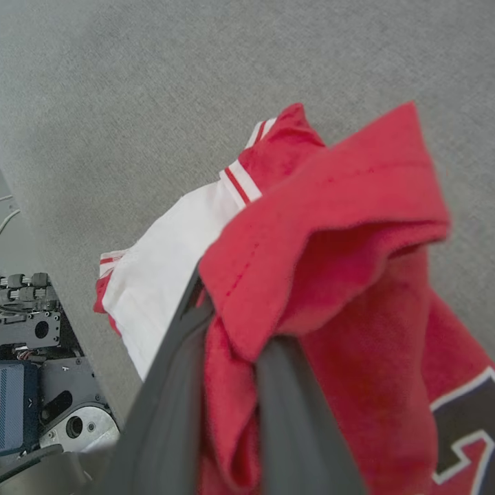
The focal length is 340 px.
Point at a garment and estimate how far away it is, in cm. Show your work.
Pixel: (145, 272)
Edges: (113, 328), (281, 113)
Size in the image = sqrt((281 - 113)**2 + (328 - 113)**2) = 273 px
Actual size ~ 17.0 cm
Depth = focal length * actual size / size in the image = 340 * 17.0 / 273 = 21.2 cm
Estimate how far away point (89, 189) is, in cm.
27.0
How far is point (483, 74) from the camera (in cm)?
19.5
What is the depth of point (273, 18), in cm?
25.3
